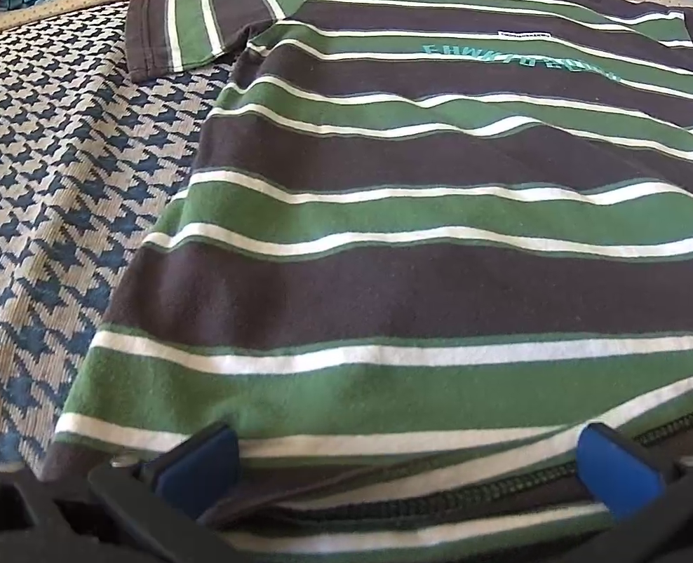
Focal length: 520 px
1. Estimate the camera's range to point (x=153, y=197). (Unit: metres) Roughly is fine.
0.23 metres
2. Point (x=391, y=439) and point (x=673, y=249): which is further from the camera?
Point (x=673, y=249)
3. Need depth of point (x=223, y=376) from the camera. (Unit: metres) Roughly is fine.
0.16 metres
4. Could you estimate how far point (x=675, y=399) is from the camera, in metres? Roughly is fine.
0.15 metres
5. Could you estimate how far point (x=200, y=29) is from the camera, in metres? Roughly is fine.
0.34 metres
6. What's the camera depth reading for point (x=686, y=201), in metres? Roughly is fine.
0.21 metres
